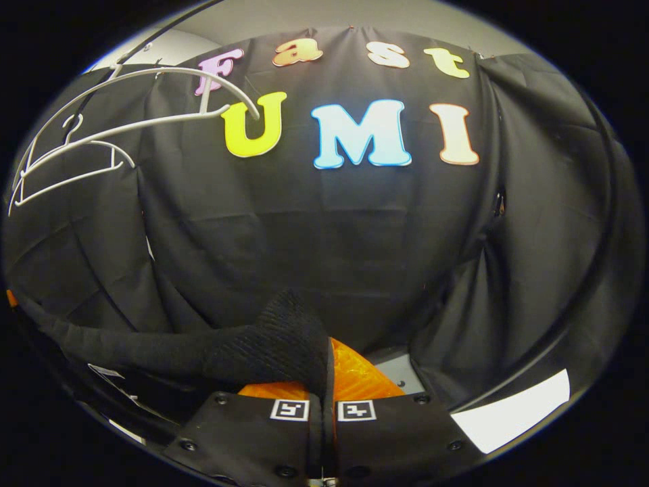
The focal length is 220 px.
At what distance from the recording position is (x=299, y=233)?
761 mm

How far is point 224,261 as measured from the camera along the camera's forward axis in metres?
0.835

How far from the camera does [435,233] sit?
2.176ft

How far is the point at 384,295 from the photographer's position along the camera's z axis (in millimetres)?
787

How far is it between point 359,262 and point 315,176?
367 mm

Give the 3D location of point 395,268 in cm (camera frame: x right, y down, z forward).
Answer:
(25.4, 10.2, 74.4)

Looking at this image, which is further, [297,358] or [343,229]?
[343,229]

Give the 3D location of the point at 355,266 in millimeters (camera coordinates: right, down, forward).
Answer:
(110, 94, 765)

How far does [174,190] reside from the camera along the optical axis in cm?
76.3

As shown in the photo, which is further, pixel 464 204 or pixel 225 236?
pixel 225 236

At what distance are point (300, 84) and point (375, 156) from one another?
0.444 metres

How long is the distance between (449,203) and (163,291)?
1.338m

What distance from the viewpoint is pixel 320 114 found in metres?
0.630

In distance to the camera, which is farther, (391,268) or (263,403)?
(391,268)

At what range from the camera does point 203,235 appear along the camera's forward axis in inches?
31.87

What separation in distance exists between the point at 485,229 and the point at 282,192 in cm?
74.1

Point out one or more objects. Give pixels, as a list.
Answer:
- black knit garment [266, 342]

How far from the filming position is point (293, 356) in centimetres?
9.4
